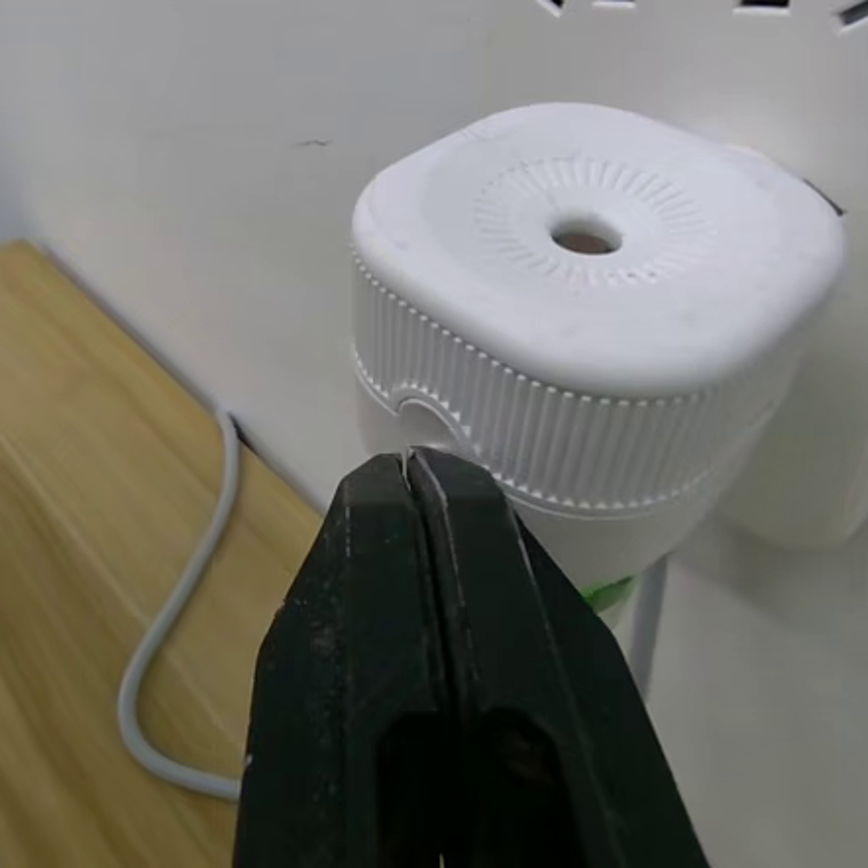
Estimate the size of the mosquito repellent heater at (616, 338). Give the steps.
Physical size ≈ 5.9 cm
Edge pixels: (366, 188), (763, 427)
Size in pixels = √((763 - 366)² + (427 - 188)²) = 463 px
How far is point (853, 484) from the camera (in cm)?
13.3
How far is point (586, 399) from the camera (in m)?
0.082
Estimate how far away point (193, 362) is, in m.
0.456
